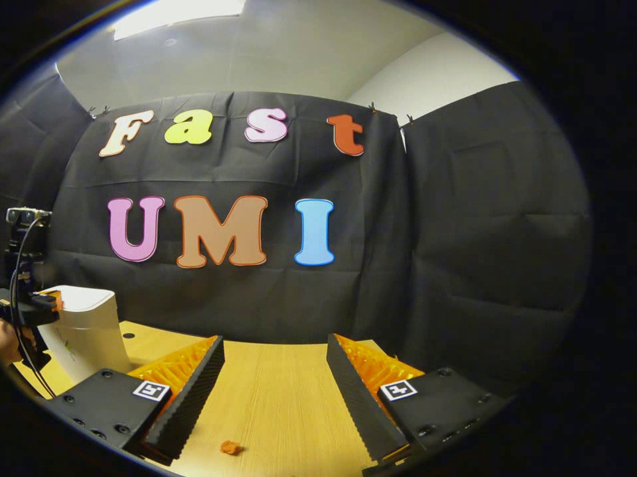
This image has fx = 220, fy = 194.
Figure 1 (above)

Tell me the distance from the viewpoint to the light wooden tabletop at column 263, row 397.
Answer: 39.6 cm.
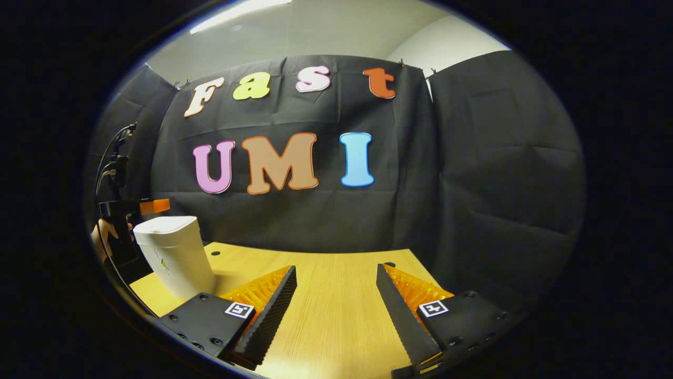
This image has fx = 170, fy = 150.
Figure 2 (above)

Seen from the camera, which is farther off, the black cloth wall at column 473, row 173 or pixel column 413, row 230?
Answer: Pixel column 413, row 230.
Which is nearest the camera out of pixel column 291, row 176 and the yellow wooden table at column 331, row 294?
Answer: The yellow wooden table at column 331, row 294.
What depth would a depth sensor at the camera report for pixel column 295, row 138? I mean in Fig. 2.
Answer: 77.8 cm.
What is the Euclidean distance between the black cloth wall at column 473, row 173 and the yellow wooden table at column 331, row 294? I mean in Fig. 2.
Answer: 83.7 cm.
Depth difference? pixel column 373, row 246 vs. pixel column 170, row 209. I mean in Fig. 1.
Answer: 20.1 cm.
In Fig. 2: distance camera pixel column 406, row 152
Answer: 79.7 cm.
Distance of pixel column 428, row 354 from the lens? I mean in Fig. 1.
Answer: 76.4 cm.
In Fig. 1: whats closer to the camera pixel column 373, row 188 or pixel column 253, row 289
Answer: Pixel column 253, row 289.
